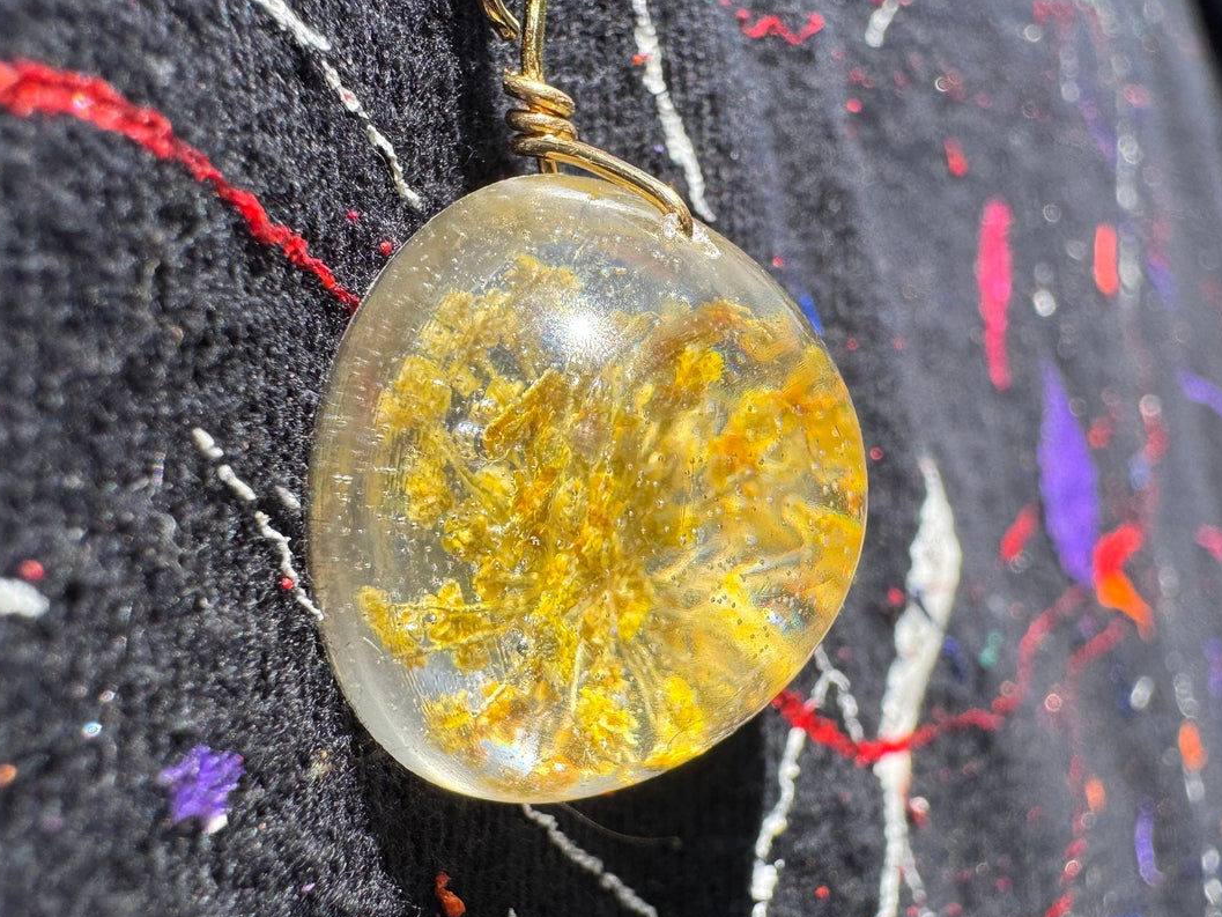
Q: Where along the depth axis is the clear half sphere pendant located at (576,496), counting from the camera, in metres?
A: The camera is 0.062 m from the clear half sphere pendant located at (576,496).
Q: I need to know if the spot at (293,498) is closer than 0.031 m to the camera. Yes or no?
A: no
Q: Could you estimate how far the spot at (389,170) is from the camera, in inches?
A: 2.7 in from the camera.
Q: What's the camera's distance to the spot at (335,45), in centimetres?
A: 6.7 cm, roughly.
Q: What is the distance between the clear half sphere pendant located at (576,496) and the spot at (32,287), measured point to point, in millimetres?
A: Around 23 mm.
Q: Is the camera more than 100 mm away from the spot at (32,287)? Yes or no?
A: no
